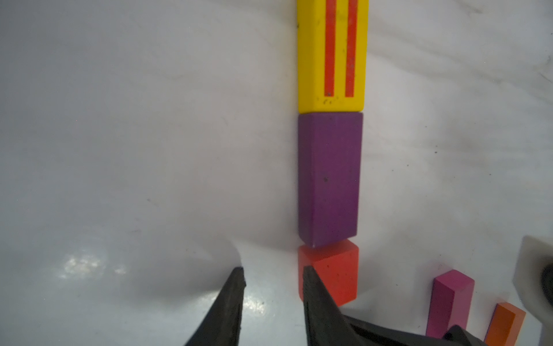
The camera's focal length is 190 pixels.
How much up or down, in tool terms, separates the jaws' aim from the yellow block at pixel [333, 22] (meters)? Up by 0.102 m
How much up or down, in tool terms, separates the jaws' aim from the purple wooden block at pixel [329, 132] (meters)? Up by 0.063 m
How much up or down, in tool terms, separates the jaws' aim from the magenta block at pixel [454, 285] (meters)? Down by 0.061 m
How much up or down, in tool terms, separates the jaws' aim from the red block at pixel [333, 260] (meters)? Up by 0.007 m
